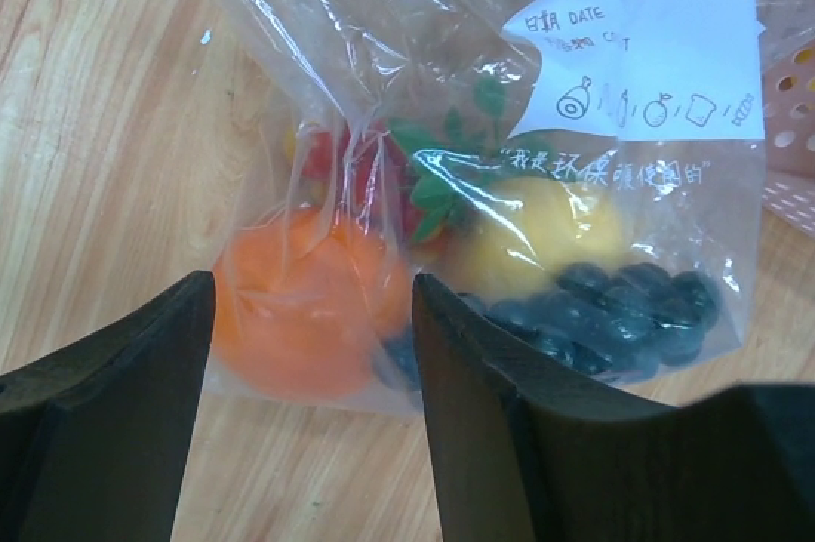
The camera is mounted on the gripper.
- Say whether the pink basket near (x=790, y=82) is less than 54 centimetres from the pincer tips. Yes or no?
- Yes.
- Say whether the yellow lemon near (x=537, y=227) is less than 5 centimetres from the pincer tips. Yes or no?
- No.
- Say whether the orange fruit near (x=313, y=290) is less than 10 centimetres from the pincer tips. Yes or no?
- Yes.
